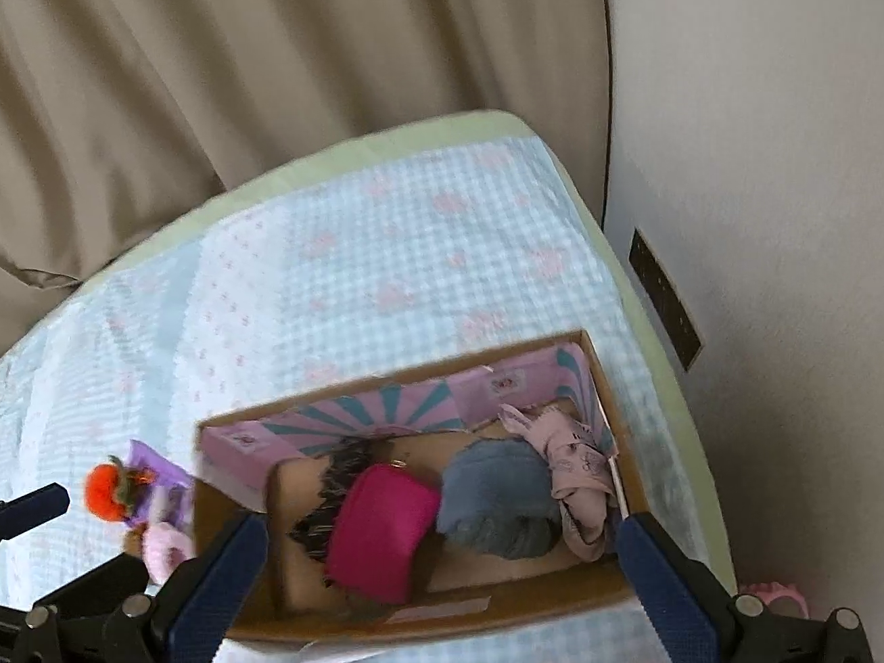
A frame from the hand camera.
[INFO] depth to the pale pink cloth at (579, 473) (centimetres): 24.3
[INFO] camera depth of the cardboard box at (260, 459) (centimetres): 35.1
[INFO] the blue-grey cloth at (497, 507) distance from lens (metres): 0.263
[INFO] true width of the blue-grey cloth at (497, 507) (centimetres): 7.7
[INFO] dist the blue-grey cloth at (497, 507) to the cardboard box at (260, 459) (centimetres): 21.9
